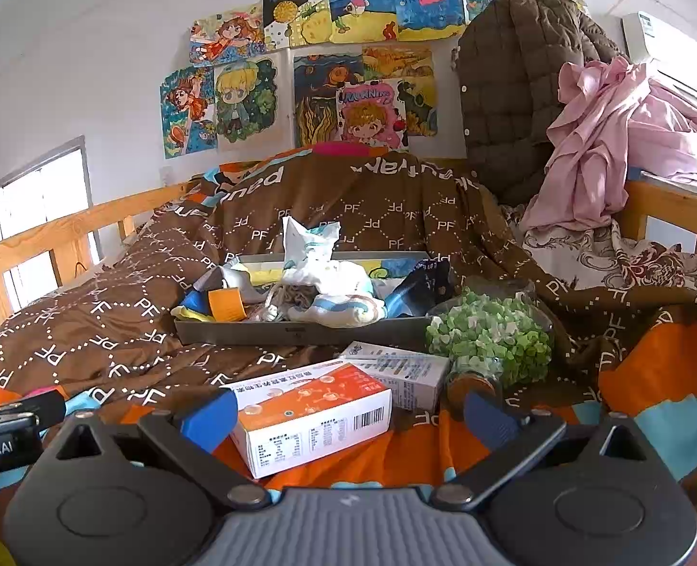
The z-distance from the camera to the spot at (522, 234) is 26.4 in.
From the spot at (311, 265) to the spot at (522, 234) it is 18.6 in.
Seen from the camera, the spot at (382, 392) lies at a depth of 11.3 in.
In this image, the depth of the spot at (487, 205) is roughly 31.4 in.
